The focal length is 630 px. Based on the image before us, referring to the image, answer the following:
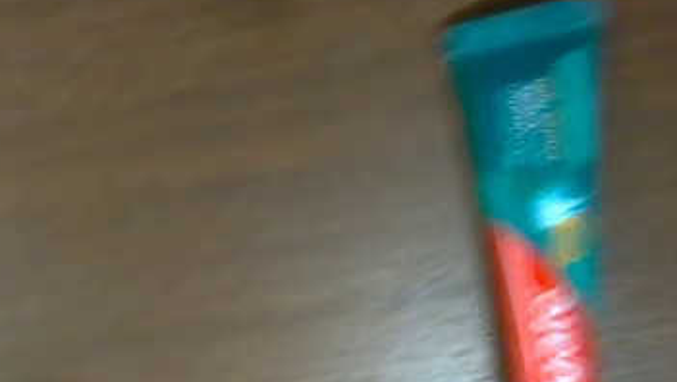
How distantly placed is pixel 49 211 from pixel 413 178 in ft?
0.333

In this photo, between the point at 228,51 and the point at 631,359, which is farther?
the point at 631,359

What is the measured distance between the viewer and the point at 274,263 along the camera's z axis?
0.178 m

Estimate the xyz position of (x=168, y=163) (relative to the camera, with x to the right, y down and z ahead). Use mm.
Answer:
(-46, -8, 167)

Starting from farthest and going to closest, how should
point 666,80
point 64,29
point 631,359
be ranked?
point 631,359
point 666,80
point 64,29

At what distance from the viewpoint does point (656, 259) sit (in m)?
0.195

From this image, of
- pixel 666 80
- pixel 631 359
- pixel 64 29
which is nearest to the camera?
pixel 64 29

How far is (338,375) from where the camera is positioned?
0.625 ft

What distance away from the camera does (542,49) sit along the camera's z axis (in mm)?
164

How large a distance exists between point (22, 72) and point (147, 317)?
0.252 ft

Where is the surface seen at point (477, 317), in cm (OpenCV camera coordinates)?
(4.0, 3.8, 19.2)

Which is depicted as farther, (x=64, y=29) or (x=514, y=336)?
(x=514, y=336)

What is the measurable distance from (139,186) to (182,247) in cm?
2.1

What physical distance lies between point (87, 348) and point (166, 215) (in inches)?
1.93

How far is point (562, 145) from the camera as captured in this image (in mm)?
167

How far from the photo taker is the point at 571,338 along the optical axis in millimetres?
177

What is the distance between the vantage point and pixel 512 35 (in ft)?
0.542

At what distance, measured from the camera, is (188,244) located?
17.3cm

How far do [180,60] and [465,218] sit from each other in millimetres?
90

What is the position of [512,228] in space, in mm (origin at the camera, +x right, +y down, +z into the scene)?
(44, 10, 172)

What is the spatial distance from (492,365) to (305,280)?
0.064m

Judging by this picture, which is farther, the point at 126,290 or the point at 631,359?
the point at 631,359

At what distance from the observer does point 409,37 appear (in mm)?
168
